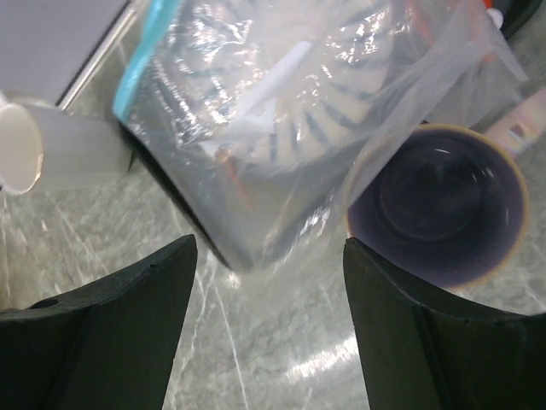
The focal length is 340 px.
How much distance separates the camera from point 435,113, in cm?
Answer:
26.4 cm.
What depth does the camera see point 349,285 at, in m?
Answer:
0.136 m.
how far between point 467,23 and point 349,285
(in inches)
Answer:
8.2 in.
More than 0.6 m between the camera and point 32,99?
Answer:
No.
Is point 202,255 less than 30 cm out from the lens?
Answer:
No.
